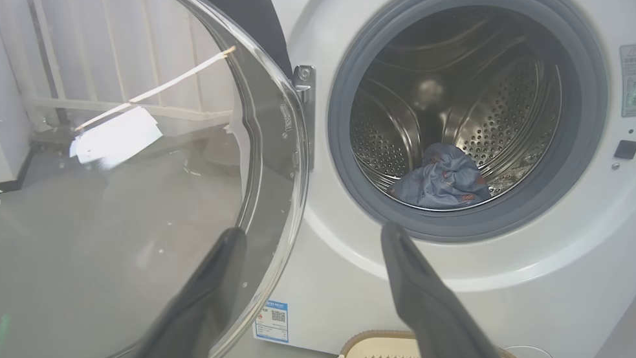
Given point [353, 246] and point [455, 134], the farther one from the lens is point [455, 134].
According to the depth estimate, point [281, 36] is 34 centimetres from the camera.
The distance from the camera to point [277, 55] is 34 centimetres.
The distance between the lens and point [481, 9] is 35 centimetres.
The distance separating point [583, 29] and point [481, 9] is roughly 11 centimetres.
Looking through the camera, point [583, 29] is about 33 centimetres away.
